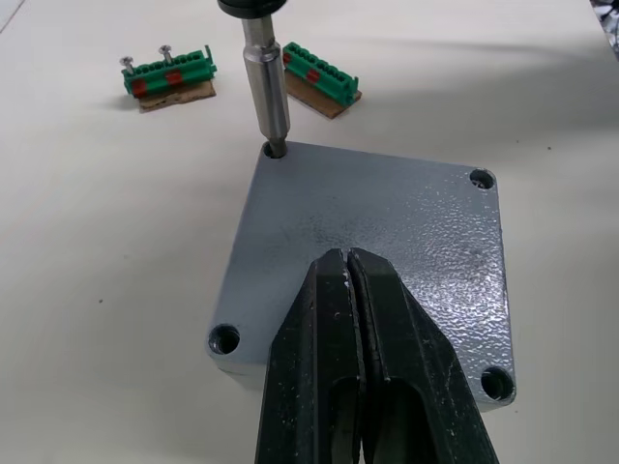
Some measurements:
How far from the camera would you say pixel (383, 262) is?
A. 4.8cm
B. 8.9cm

B.

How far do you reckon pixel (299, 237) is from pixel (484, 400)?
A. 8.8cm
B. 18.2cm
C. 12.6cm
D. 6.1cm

D.

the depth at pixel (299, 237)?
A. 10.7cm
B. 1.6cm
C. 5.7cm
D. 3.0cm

A.

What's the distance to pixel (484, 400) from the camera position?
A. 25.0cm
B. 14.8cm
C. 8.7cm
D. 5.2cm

C.

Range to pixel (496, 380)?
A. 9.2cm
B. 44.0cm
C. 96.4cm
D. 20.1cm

A.

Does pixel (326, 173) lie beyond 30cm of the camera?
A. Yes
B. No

B.

